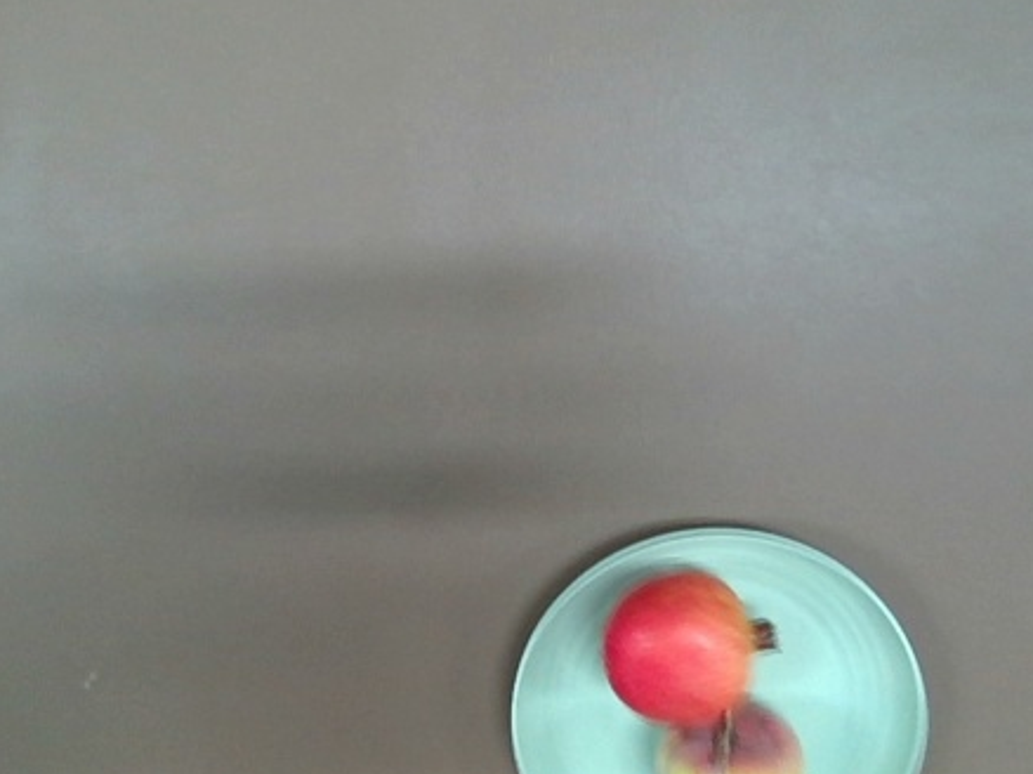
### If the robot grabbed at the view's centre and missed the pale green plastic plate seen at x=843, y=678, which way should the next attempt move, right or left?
right

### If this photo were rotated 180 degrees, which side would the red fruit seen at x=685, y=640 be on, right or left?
left

